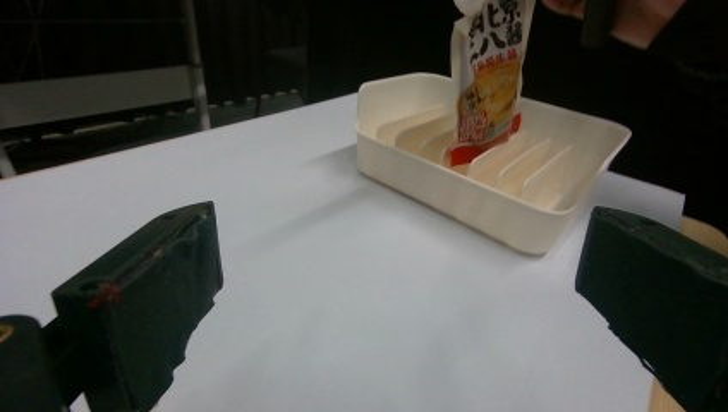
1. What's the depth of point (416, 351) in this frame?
0.226 m
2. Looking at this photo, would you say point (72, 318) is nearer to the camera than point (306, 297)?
Yes
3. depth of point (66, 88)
1.431 m
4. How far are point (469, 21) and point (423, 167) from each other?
0.124 m
